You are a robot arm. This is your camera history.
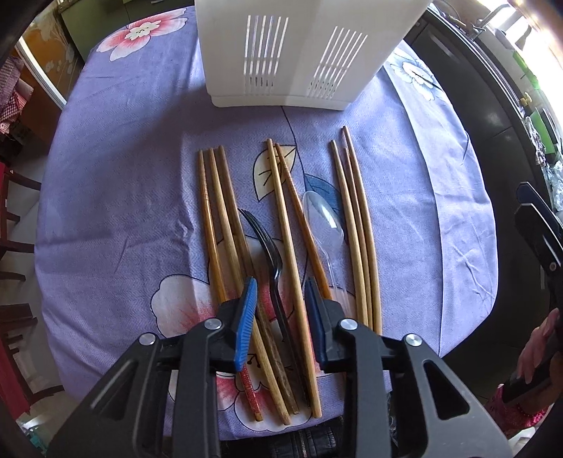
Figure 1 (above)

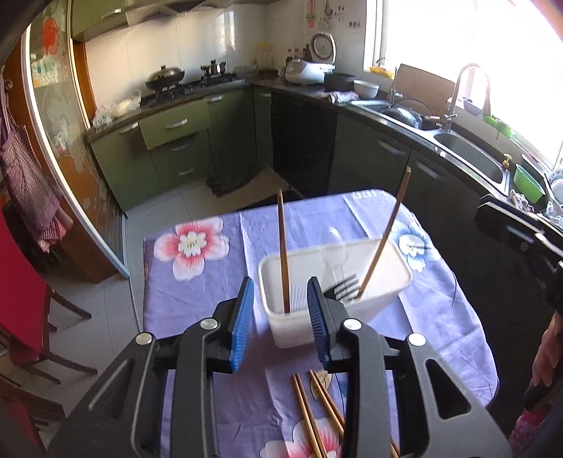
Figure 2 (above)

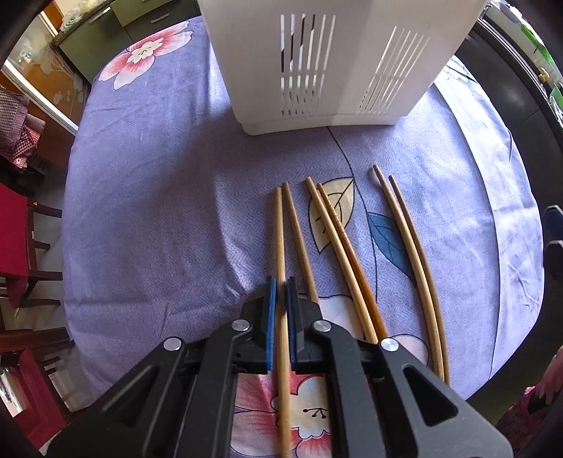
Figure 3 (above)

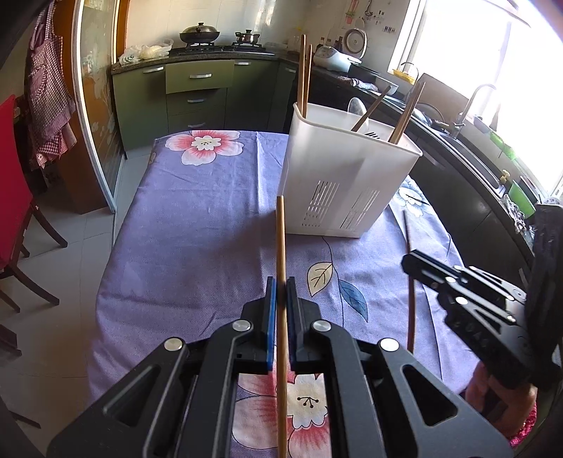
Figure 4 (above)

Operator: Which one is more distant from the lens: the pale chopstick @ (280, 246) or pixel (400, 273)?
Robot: pixel (400, 273)
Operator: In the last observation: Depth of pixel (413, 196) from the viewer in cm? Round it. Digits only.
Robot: 43
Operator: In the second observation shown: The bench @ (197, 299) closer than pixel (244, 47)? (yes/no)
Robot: yes
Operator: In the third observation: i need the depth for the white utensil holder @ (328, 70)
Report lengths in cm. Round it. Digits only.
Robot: 9
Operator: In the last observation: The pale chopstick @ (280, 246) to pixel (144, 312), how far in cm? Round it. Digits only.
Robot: 17
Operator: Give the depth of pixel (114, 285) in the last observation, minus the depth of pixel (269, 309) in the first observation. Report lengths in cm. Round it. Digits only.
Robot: 5
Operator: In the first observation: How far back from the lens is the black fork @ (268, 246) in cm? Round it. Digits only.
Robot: 16
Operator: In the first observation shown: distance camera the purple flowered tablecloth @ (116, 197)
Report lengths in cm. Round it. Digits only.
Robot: 14
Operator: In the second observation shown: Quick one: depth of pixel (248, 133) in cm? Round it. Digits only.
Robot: 165
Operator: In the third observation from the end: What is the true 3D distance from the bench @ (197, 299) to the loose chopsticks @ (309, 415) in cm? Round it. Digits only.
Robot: 26
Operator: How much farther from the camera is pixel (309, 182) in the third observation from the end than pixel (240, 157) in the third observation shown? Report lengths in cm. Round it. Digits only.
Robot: 122
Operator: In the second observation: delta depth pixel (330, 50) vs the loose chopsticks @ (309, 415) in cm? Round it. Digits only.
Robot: 86
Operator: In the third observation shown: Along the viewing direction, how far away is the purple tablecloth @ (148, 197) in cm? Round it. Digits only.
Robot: 14
